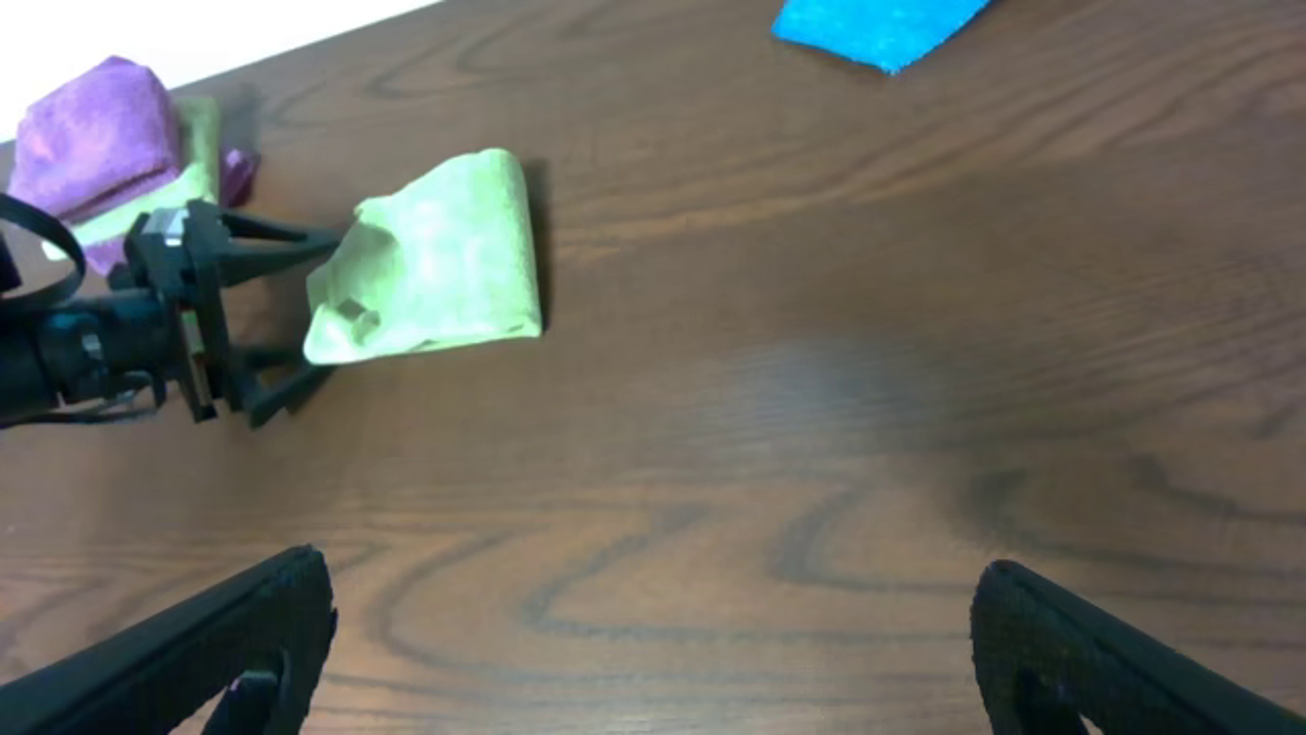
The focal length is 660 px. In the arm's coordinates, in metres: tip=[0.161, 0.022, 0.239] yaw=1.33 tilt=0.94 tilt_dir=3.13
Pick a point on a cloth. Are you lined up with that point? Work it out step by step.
Cloth: at (423, 286)
Where the gripper would land, going straight down: (806, 675)
Offset right in the image ≈ -0.219 m
Offset up in the image ≈ 0.231 m
Image right, in the arm's axes = (cos(yaw), sin(yaw)) = (cos(1.33), sin(1.33)) = (0.238, 0.971)
Image up, in the arm's axes = (-sin(yaw), cos(yaw)) = (-0.971, 0.238)
Move = offset right × image right + offset up × image up = -0.219 × (0.238, 0.971) + 0.231 × (-0.971, 0.238) = (-0.276, -0.158) m
New position = tip + move = (0.161, 0.022) + (-0.276, -0.158) = (-0.115, -0.136) m
Length of the move = √((-0.276)² + (-0.158)²) = 0.318 m
Lined up (within 0.02 m)? 0.318 ≥ 0.02, so no
